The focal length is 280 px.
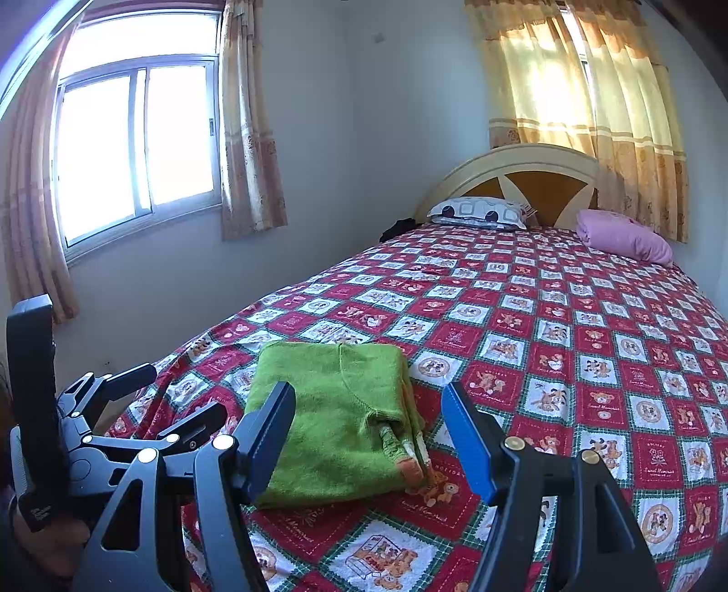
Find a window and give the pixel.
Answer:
(131, 150)

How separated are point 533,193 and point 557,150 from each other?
350mm

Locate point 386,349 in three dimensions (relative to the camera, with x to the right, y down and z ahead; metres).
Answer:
(0.029, 0.054, 0.414)

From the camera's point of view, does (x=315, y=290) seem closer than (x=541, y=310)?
No

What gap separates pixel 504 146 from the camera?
1.406m

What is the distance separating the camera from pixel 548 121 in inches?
46.19

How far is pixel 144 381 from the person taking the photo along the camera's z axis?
0.584 ft

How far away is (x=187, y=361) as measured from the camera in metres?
0.488

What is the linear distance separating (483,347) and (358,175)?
2047mm

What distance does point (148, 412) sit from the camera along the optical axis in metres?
0.364

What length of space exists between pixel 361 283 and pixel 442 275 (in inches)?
9.80

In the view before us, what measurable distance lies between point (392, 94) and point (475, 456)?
2379mm

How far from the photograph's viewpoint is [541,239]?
3.754ft

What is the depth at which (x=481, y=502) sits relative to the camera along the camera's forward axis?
21.4 cm

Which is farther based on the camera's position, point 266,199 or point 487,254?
point 266,199

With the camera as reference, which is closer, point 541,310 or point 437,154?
point 541,310

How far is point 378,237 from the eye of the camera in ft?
7.429

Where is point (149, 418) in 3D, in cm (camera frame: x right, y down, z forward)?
(-38.5, 18.6, 35.6)
